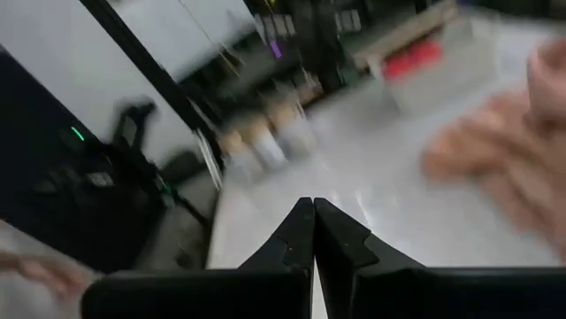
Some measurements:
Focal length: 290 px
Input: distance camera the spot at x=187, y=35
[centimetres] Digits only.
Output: 246.7
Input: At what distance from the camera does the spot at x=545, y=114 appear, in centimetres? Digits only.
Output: 26.5
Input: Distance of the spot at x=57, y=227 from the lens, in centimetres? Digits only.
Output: 172.7
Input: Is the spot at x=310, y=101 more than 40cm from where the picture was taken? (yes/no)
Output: Yes.
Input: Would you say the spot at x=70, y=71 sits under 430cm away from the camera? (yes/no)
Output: Yes.
